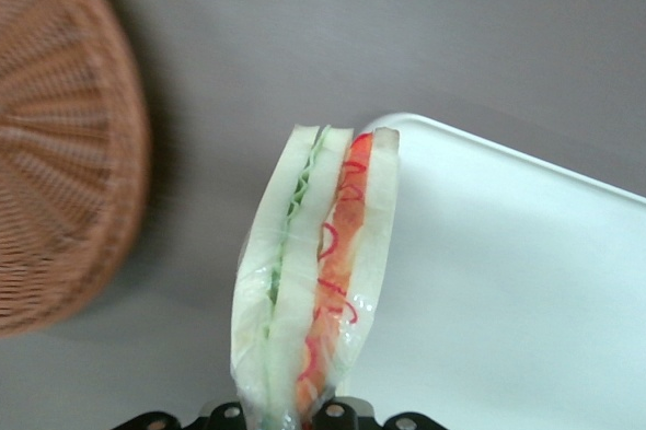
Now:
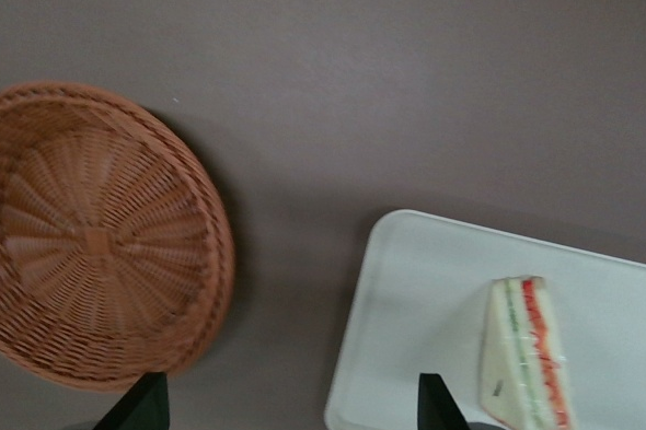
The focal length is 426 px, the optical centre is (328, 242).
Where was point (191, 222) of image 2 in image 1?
[93, 103]
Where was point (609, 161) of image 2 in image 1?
out of view
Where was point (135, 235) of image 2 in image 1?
[11, 113]
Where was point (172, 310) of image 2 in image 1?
[66, 230]
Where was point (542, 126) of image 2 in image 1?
[626, 6]
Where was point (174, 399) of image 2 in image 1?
[71, 354]
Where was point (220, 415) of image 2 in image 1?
[132, 379]
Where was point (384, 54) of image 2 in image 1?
out of view
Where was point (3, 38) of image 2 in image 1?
out of view
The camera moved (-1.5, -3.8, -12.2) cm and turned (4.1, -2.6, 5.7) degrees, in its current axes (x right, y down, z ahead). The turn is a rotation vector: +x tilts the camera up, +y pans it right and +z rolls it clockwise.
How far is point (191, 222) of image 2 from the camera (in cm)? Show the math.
In image 1: (93, 103)
Lens distortion: small
With the camera's turn undone = (93, 103) rotated by (-4.1, 2.6, -5.7) degrees = (111, 161)
Disparity in x = 111 - 191 = -80 px
Pixels from centre = 111 - 328 = -217 px
Depth = (focal length × move right - pixels from centre × move ahead) / disparity = (426 × (-1.5) - (-217) × (-12.2)) / (-80) = (-639 - 2647.4) / (-80) = -3286.4 / (-80) = 41.1 cm
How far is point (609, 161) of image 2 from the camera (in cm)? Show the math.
In image 1: out of view, so can't triangulate
Depth ≈ 38.3 cm
